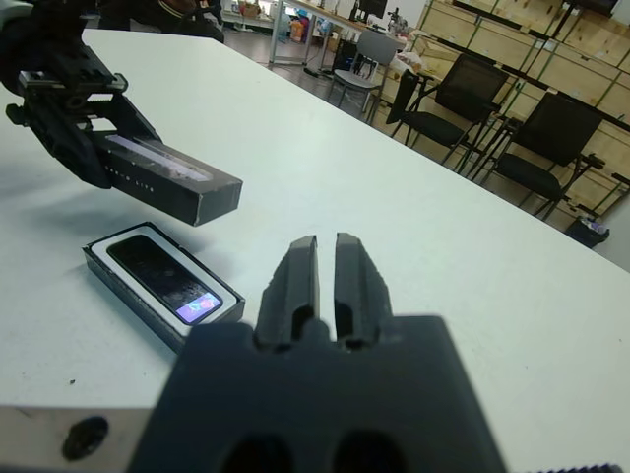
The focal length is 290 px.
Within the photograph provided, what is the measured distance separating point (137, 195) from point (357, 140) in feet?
1.54

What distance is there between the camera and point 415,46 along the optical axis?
250.7 cm

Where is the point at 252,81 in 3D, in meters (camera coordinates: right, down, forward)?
(-0.170, -0.402, 0.684)

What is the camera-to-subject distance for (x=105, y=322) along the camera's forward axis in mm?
185

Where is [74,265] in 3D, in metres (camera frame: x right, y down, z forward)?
(-0.179, 0.009, 0.207)

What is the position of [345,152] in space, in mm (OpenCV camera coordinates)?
(37, -182, 530)

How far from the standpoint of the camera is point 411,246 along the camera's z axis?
36.4 centimetres

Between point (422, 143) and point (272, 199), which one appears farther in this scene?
point (422, 143)

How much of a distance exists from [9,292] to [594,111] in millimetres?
2831

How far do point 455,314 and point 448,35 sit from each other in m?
2.88

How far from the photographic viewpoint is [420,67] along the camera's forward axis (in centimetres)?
231.0

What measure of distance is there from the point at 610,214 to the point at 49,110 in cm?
290.8

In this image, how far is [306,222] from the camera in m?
0.33

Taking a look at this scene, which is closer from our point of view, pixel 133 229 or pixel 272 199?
pixel 133 229

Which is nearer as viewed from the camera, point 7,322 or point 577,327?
point 7,322

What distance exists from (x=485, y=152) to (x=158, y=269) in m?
2.55

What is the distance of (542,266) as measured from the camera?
1.414 feet

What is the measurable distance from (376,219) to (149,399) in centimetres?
30.6

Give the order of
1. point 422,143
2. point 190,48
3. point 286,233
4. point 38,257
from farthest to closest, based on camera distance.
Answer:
point 422,143
point 190,48
point 286,233
point 38,257

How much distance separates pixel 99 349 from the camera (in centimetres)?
17.3

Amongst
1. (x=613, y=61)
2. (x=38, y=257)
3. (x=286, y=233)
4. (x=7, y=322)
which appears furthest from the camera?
(x=613, y=61)

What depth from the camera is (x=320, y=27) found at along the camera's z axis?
3563mm

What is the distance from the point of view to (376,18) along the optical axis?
9.620 ft
